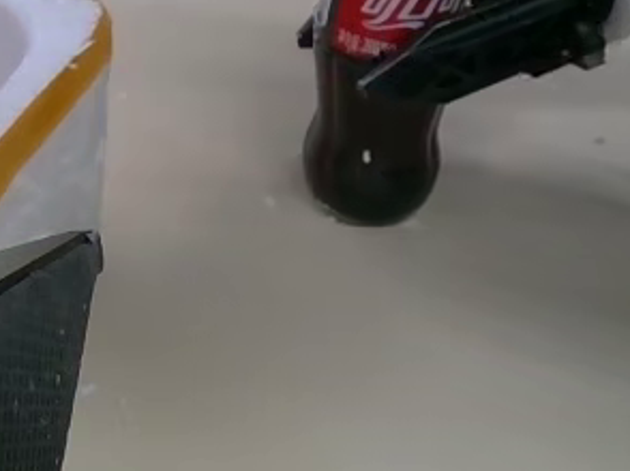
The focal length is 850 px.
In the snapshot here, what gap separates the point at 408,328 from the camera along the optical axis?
307 millimetres

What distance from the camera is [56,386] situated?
8.8cm

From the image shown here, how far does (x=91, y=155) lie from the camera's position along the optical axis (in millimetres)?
273

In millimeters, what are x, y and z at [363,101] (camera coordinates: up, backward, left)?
(48, -305, -17)

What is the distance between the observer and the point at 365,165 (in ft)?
1.06

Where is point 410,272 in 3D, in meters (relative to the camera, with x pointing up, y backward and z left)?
(-0.014, -0.328, -0.036)

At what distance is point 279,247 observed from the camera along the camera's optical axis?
0.33m

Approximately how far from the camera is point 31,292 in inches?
3.24

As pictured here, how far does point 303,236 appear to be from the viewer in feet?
1.11

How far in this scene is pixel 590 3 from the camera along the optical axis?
0.963 ft

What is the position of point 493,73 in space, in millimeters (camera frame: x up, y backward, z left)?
(57, -295, -62)

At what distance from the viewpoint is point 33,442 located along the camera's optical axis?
80mm
